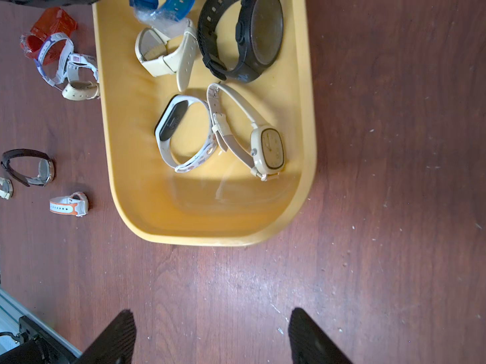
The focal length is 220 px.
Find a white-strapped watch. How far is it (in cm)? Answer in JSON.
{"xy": [265, 158], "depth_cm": 15.7}
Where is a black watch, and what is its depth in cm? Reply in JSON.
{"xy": [260, 20], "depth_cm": 15.8}
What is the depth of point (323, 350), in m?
0.071
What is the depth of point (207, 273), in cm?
22.6
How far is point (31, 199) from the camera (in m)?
0.422
